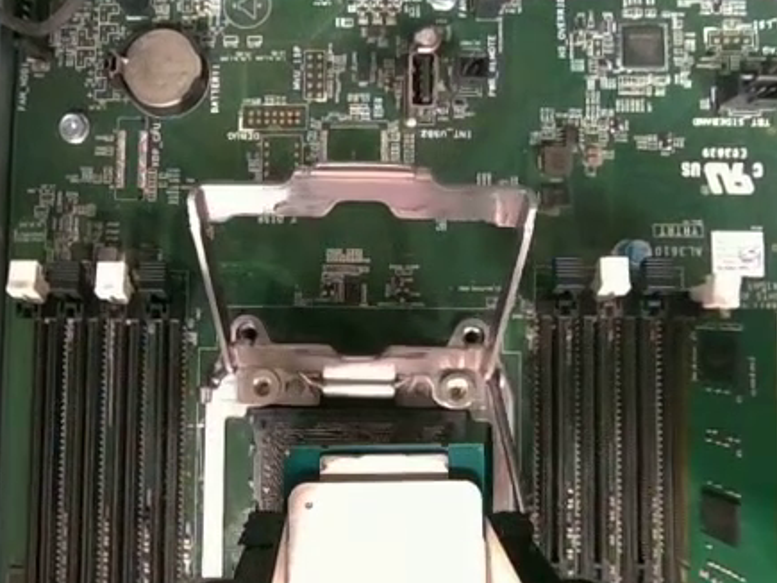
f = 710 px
Find any cpu cover and give the pixel. Answer "absent" if you can't see it.
(356, 195)
Tell me how far into the scene the green motherboard at (634, 185) sits, measured from the camera. Report lengths in millimeters. Answer "absent" if you can't see it.
Approximately 178 mm
round coin battery visible? Reply YES or NO.
YES
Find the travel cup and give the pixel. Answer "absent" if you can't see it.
absent
